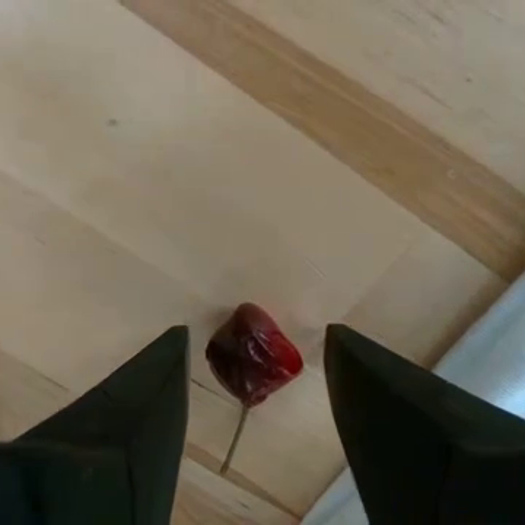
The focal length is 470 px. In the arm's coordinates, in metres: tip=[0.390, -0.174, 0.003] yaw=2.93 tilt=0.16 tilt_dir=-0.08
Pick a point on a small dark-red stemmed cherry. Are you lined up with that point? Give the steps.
Small dark-red stemmed cherry: pixel (253, 356)
Where the gripper would land: (265, 343)
Error right in the picture ≈ -0.002 m
Error up in the picture ≈ 0.002 m
Picture right, in the arm's axes = (cos(yaw), sin(yaw)) = (cos(2.93), sin(2.93)) = (-0.978, 0.210)
Picture up, in the arm's axes = (-sin(yaw), cos(yaw)) = (-0.210, -0.978)
Move = error right × picture right + error up × picture up = -0.002 × (-0.978, 0.210) + 0.002 × (-0.210, -0.978) = (0.002, -0.002) m
New position = tip + move = (0.390, -0.174) + (0.002, -0.002) = (0.392, -0.176) m
Distance to move = √(0.002² + (-0.002)²) = 0.003 m
Lined up (within 0.02 m)? 0.003 < 0.02, so yes
